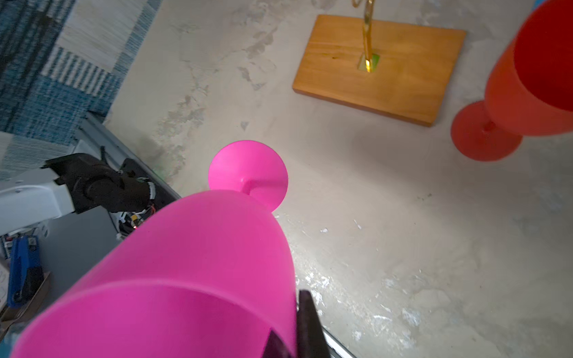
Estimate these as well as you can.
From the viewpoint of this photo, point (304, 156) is 0.372 meters away.
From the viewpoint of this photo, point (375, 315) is 0.306 meters away.
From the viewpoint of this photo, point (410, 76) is 0.305 meters away.
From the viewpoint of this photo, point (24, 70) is 0.506 meters away.
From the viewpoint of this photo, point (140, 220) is 0.482 meters away.
